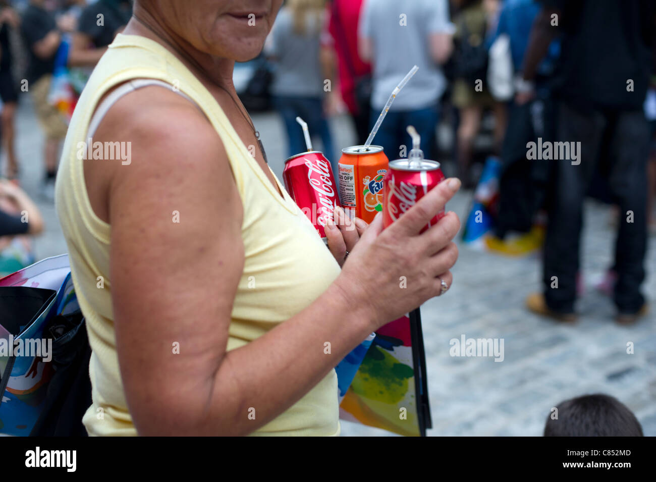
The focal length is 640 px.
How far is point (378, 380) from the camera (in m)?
1.64
